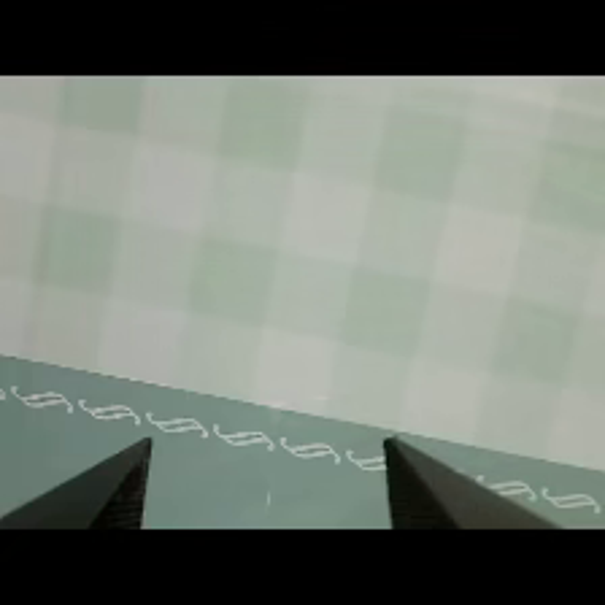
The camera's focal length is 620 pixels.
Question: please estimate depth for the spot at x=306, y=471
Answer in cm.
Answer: I'd say 33.0 cm.

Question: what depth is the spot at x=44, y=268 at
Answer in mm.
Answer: I'd say 317 mm.

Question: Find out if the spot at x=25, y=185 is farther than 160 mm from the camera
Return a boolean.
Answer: true

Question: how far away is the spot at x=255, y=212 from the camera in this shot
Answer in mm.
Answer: 314 mm.

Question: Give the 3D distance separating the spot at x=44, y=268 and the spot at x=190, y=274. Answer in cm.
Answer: Just about 7.4 cm.

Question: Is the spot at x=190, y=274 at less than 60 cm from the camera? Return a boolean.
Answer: true

